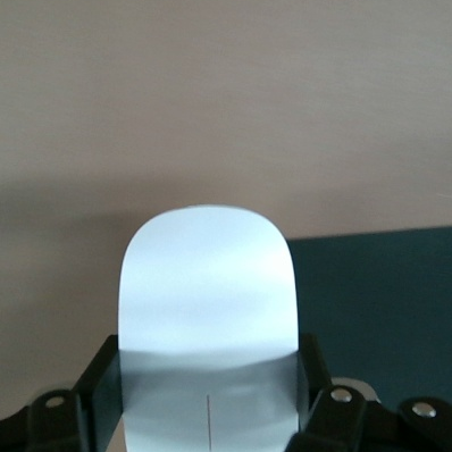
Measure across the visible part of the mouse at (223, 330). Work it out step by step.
Physical size: about 5.8 cm
Edges: (118, 330), (298, 330)
Size in the image = 298 - 118 = 180 px
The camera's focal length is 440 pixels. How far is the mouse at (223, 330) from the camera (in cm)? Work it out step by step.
Distance = focal length * physical size / size in the image = 440 * 5.8 / 180 = 14.2 cm
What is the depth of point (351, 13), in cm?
24.6
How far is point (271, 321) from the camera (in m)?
0.144
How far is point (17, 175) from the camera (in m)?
0.238
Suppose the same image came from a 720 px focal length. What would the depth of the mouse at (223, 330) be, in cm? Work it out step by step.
Distance = focal length * physical size / size in the image = 720 * 5.8 / 180 = 23.2 cm
